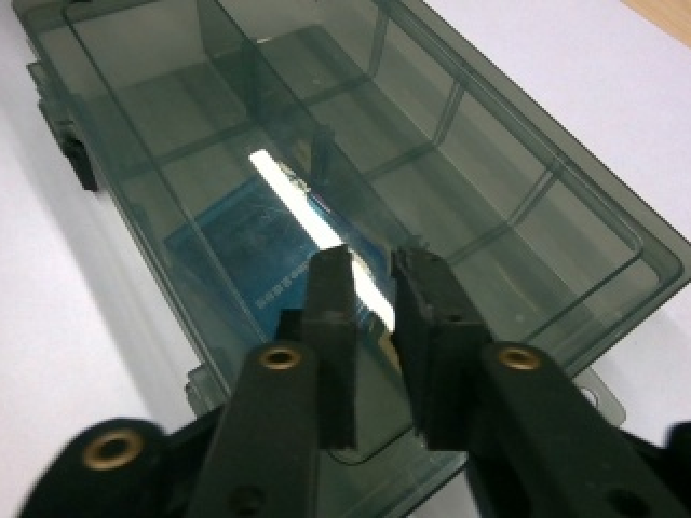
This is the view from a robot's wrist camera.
Tell me the distance from the viewpoint to pixel (381, 165).
0.198 m.
need distance pixel (674, 165) to pixel (130, 219)
0.233 m.
Looking at this photo, is pixel (521, 337) farther from the camera than pixel (130, 219)?
Yep.
Need depth of pixel (333, 76) from the camera.
0.220 m.
Range to pixel (642, 173)?
0.215 m.
If I'm looking through this camera, how far away is pixel (674, 165)?
0.220 m.
What's the range from the camera to pixel (415, 128)?
0.210 m.
